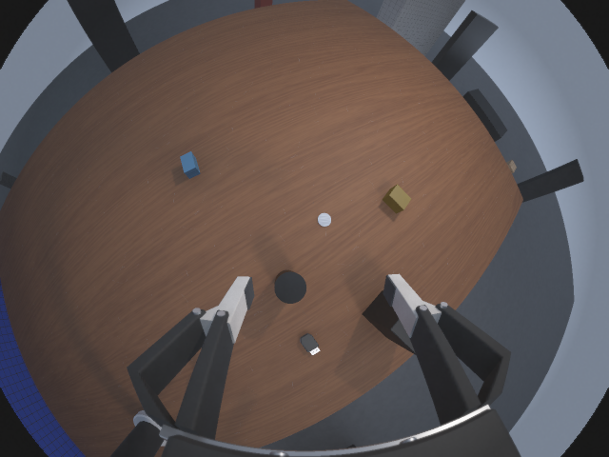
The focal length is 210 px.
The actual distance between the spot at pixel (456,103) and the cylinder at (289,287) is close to 678 mm.
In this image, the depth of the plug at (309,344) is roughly 287 mm.
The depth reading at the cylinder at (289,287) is 236 mm.
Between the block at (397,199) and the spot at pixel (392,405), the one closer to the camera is the block at (397,199).
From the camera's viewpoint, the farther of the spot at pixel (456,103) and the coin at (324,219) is the spot at pixel (456,103).
